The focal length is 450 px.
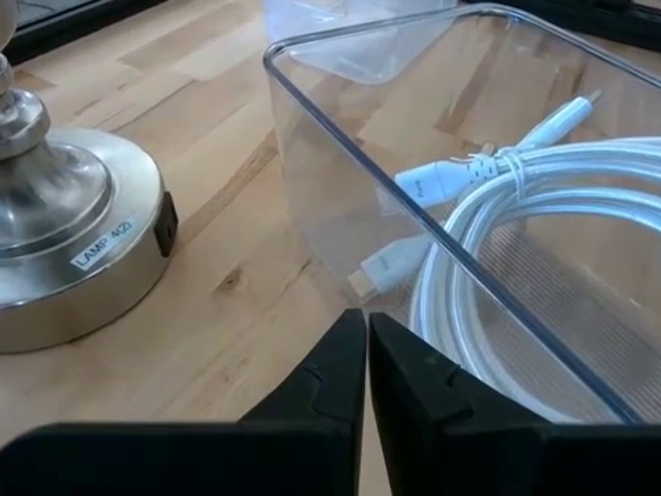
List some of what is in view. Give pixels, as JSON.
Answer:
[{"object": "clear container", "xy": [295, 83]}]

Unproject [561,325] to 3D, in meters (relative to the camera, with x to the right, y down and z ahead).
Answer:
(0.123, 0.042, 0.238)

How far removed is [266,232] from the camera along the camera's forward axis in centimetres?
26.3

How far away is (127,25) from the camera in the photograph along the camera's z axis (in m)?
0.42

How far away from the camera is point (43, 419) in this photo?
179 millimetres

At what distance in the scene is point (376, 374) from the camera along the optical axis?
0.302 feet

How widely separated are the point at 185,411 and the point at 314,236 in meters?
0.12

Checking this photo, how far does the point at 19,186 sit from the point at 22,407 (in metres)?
0.09

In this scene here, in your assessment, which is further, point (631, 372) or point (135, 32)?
point (135, 32)

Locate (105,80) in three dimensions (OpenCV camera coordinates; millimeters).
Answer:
(-180, -134, 354)

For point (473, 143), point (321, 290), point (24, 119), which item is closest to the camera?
point (24, 119)

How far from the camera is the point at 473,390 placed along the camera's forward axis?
66mm

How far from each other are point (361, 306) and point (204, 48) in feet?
0.99

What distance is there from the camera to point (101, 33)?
40.2cm

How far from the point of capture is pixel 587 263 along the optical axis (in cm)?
27.2

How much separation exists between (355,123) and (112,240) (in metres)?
0.21

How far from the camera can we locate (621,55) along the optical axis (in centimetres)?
43.5
